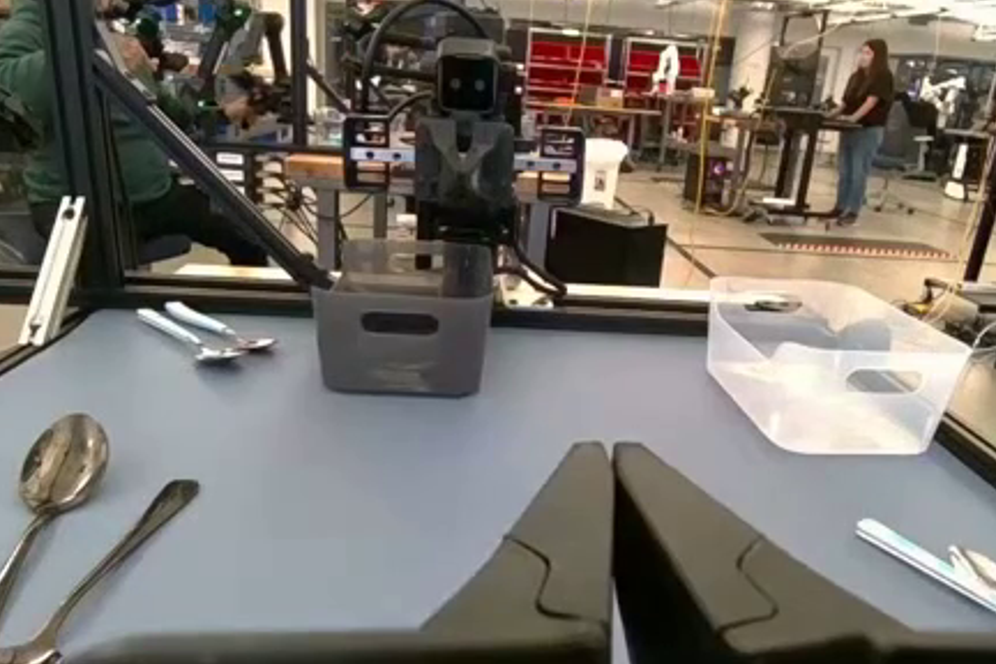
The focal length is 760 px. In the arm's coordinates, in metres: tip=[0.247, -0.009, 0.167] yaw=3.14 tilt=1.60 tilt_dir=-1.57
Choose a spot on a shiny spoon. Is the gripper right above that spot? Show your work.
Shiny spoon: at (65, 459)
Going straight down, the gripper lands: below the image
Offset right in the image ~ -0.257 m
Offset up in the image ~ 0.281 m
Image right, in the arm's axes = (cos(yaw), sin(yaw)) = (cos(3.14), sin(3.14)) = (-1.000, 0.002)
Image up, in the arm's axes = (-sin(yaw), cos(yaw)) = (-0.002, -1.000)
Move = offset right * image right + offset up * image up = -0.257 * (-1.000, 0.002) + 0.281 * (-0.002, -1.000) = (0.256, -0.282) m
Target = tip + move = (0.247, -0.009) + (0.256, -0.282) = (0.503, -0.291) m
Length of the move = sqrt(0.256**2 + (-0.282)**2) = 0.381 m
Lined up (within 0.02 m)? 0.381 >= 0.02, so no
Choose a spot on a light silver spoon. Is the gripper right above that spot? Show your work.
Light silver spoon: at (974, 563)
Going straight down, the gripper lands: below the image
Offset right in the image ~ 0.255 m
Offset up in the image ~ 0.265 m
Image right, in the arm's axes = (cos(yaw), sin(yaw)) = (cos(3.14), sin(3.14)) = (-1.000, 0.002)
Image up, in the arm's axes = (-sin(yaw), cos(yaw)) = (-0.002, -1.000)
Move = offset right * image right + offset up * image up = 0.255 * (-1.000, 0.002) + 0.265 * (-0.002, -1.000) = (-0.256, -0.264) m
Target = tip + move = (0.247, -0.009) + (-0.256, -0.264) = (-0.009, -0.273) m
Length of the move = sqrt((-0.256)**2 + (-0.264)**2) = 0.368 m
Lined up (within 0.02 m)? 0.368 >= 0.02, so no
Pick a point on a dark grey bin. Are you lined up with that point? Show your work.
Dark grey bin: at (404, 314)
Going straight down, the gripper lands: below the image
Offset right in the image ~ -0.092 m
Offset up in the image ~ 0.422 m
Image right, in the arm's axes = (cos(yaw), sin(yaw)) = (cos(3.14), sin(3.14)) = (-1.000, 0.002)
Image up, in the arm's axes = (-sin(yaw), cos(yaw)) = (-0.002, -1.000)
Move = offset right * image right + offset up * image up = -0.092 * (-1.000, 0.002) + 0.422 * (-0.002, -1.000) = (0.091, -0.422) m
Target = tip + move = (0.247, -0.009) + (0.091, -0.422) = (0.338, -0.431) m
Length of the move = sqrt(0.091**2 + (-0.422)**2) = 0.432 m
Lined up (within 0.02 m)? 0.432 >= 0.02, so no
